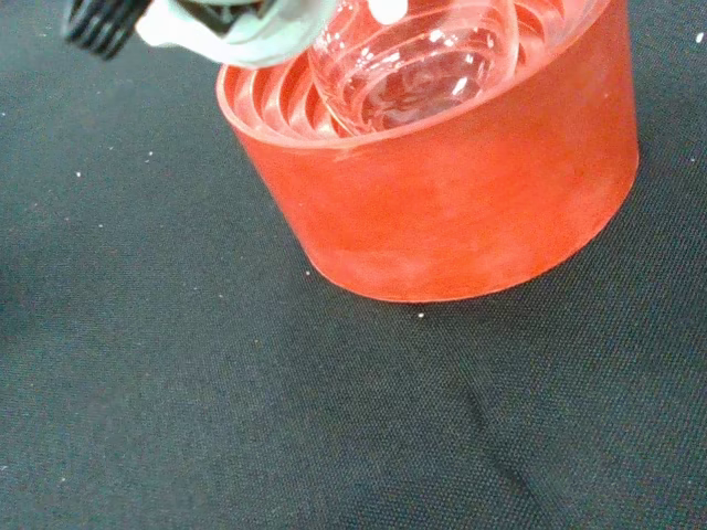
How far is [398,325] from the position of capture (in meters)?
0.163

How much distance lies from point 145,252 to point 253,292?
1.92 inches

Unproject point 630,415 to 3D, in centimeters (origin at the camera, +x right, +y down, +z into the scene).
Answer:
(5.3, 2.9, 13.1)

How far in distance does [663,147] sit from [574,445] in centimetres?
8.4

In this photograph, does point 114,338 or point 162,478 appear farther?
point 114,338

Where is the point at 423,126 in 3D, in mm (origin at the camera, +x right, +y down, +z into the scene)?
(12, -26, 123)

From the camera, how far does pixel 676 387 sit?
0.431 ft

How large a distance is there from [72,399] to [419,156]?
0.390 ft

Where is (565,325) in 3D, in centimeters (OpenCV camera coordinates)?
(4.6, 1.3, 14.8)

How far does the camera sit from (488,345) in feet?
0.495

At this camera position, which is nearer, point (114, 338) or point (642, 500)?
point (642, 500)

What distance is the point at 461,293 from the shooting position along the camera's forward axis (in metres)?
0.157

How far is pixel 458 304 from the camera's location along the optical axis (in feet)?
0.526

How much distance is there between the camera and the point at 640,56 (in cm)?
19.7

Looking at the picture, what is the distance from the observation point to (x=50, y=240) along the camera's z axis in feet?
0.779

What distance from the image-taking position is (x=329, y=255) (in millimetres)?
164

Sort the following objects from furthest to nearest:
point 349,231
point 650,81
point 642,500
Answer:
point 650,81
point 349,231
point 642,500

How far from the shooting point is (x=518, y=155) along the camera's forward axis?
0.432 feet

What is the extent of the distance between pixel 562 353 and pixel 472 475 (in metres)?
0.033

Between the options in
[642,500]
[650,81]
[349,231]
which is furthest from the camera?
[650,81]

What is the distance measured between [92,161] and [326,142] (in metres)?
0.165

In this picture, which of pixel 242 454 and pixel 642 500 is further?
pixel 242 454

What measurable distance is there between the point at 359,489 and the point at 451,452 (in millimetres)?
20
